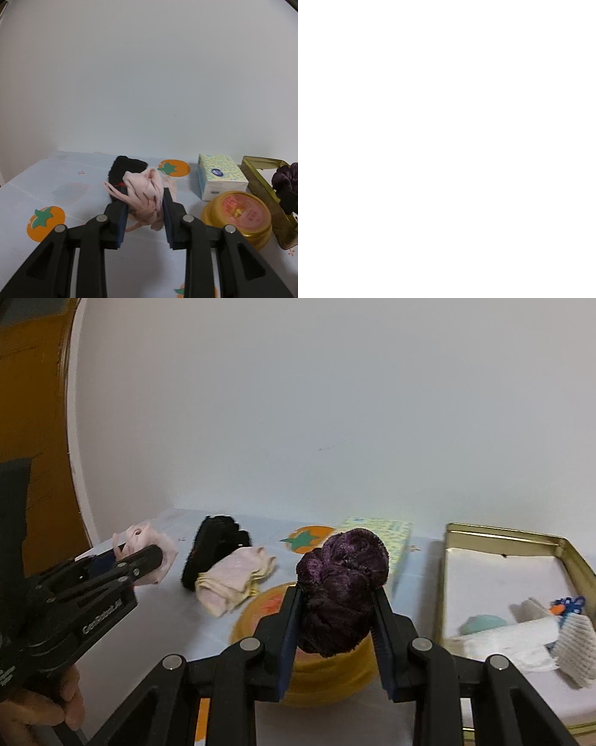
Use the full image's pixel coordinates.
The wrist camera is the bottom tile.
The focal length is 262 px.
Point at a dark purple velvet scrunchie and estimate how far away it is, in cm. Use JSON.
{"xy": [340, 591], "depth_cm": 10.1}
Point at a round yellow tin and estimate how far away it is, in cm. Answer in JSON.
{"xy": [326, 677], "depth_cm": 13.8}
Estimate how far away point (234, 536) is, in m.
0.36
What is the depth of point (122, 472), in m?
0.70
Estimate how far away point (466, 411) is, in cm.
30.5
